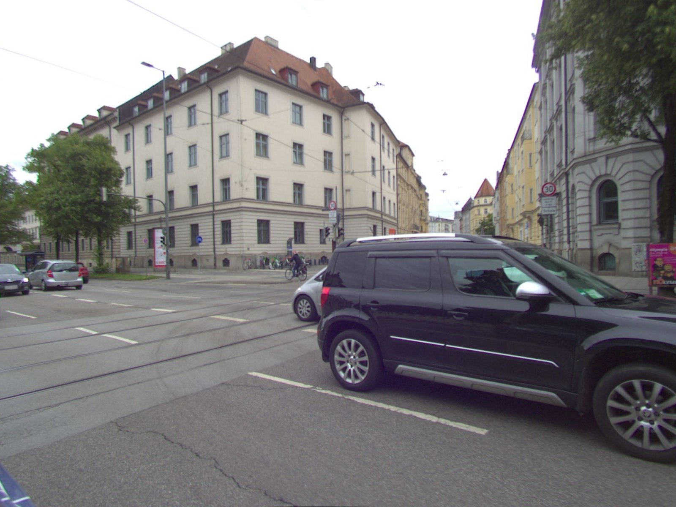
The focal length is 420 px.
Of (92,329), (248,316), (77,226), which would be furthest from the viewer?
(77,226)

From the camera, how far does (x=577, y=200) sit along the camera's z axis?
78.3ft

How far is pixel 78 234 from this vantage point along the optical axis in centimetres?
4129

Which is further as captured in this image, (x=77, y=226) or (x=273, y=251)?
(x=273, y=251)

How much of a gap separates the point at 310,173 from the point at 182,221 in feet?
48.6

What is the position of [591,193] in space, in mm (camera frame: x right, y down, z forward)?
(13420, -3085, 22926)

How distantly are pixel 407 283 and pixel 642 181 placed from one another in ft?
67.3

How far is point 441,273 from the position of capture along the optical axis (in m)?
3.98

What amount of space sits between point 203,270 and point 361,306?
133ft

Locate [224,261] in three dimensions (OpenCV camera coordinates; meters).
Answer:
(-11.03, 0.76, 40.46)

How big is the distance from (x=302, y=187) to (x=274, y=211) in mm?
5096

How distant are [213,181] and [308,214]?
34.5ft

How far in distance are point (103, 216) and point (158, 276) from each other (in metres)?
7.06

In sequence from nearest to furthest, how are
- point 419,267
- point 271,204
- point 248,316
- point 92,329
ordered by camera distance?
point 419,267
point 92,329
point 248,316
point 271,204

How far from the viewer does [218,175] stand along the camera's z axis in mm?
40989

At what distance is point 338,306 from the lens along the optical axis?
15.4ft

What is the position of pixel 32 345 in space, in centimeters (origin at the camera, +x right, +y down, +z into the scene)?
(-579, 169, 777)

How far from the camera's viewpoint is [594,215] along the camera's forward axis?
22799mm

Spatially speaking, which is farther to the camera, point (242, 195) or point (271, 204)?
point (271, 204)

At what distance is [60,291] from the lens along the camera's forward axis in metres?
19.9

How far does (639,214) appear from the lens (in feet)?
66.8

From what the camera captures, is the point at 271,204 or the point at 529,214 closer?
the point at 271,204

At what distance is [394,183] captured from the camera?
218ft
